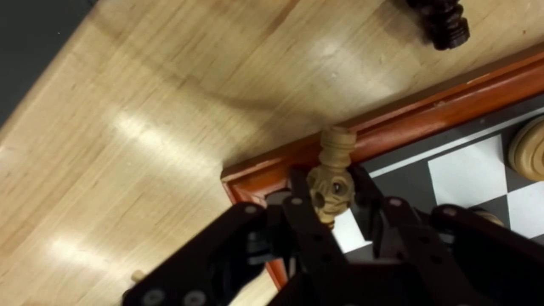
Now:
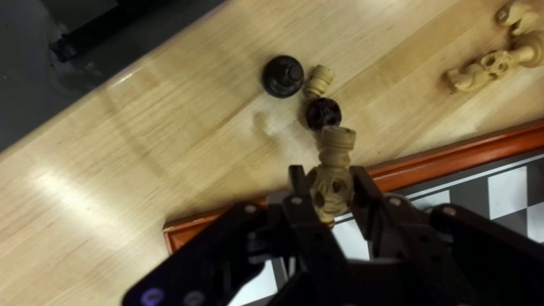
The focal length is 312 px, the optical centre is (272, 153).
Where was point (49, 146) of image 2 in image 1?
[64, 93]
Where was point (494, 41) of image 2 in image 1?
out of view
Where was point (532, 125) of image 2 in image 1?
out of view
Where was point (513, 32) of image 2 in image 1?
out of view
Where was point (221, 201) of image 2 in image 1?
[288, 136]
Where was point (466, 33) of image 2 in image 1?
out of view
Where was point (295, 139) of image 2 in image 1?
[386, 31]
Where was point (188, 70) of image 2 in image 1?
out of view
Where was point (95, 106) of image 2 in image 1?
[101, 28]
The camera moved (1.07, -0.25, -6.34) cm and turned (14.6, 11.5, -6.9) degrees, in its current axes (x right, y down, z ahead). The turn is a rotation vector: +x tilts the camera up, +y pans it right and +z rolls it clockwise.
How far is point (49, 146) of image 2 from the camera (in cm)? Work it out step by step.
Same point in image 1: (64, 93)
Lens distortion: small
Without the rotation = (64, 93) rotated by (-14.6, -11.5, 6.9) degrees = (-28, 138)
Disparity in x = -28 - 49 = -77 px
Pixels from centre = -28 - 272 = -300 px
Depth = (focal length * move right - pixels from centre * move ahead) / disparity = (312 * 1.07 - (-300) * (-6.34)) / (-77) = (333.84 - 1902) / (-77) = -1568.16 / (-77) = 20.4 cm
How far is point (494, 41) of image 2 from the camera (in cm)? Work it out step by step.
Same point in image 1: out of view, so can't triangulate
Depth by eye: about 26.7 cm
